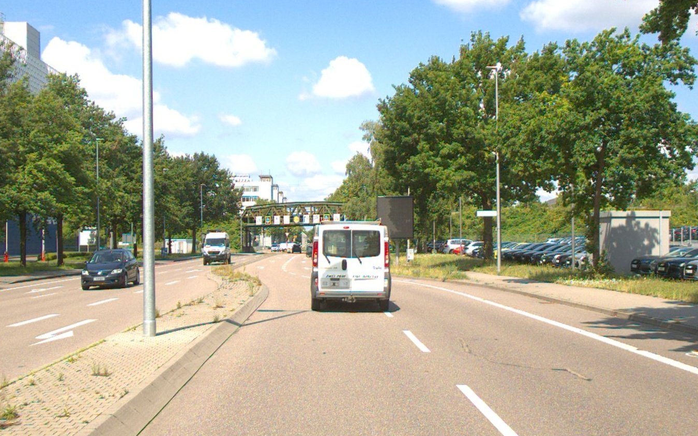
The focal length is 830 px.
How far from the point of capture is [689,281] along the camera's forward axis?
25.7 metres

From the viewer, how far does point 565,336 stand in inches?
580

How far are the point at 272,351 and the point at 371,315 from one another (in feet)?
22.4

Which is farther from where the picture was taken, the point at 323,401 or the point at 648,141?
the point at 648,141

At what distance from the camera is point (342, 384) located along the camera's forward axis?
362 inches

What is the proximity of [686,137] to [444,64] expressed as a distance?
26.5 m

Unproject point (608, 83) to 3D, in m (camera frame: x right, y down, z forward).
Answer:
(8.87, -4.36, 28.75)

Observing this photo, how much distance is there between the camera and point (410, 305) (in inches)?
866

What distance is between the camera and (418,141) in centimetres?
4995

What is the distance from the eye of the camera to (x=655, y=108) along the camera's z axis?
93.4 feet

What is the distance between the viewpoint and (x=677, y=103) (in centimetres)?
3060

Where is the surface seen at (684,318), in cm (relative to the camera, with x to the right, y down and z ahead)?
(677, 194, 1691)

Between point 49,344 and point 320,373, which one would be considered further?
point 49,344

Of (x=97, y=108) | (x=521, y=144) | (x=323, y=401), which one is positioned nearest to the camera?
(x=323, y=401)

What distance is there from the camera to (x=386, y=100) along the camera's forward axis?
51.9 metres

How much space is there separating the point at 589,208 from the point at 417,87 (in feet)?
71.2

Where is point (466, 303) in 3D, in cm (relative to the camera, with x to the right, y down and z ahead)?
(324, 226, 2312)

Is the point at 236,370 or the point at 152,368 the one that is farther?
the point at 236,370

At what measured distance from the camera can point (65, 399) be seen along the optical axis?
7.27m

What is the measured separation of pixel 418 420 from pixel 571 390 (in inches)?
102

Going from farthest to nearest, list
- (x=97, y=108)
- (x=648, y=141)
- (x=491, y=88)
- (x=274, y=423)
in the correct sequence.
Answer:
1. (x=97, y=108)
2. (x=491, y=88)
3. (x=648, y=141)
4. (x=274, y=423)

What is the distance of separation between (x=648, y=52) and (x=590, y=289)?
8648mm

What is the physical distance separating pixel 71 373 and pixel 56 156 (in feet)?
183
